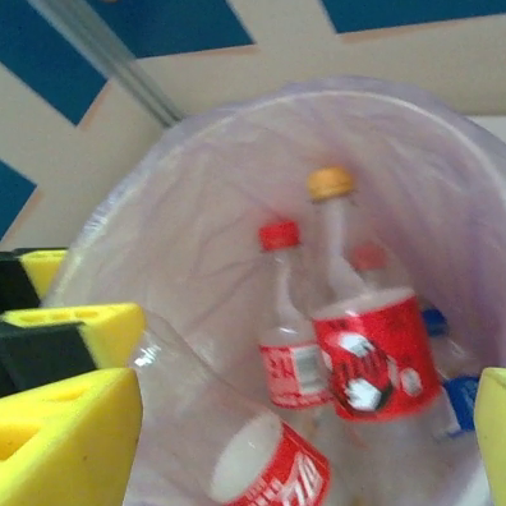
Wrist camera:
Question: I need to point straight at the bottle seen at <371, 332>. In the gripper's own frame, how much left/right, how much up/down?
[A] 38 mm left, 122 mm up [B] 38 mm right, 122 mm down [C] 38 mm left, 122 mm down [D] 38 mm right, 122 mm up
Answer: B

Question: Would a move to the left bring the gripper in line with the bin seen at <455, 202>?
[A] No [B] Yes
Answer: A

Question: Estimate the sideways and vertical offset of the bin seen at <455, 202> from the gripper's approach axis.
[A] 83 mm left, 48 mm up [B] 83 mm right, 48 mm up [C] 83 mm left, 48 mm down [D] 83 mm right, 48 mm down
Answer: D

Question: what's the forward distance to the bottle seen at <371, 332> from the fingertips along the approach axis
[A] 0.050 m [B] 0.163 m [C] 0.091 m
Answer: B

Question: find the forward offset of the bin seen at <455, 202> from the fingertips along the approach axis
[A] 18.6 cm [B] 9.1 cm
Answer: A

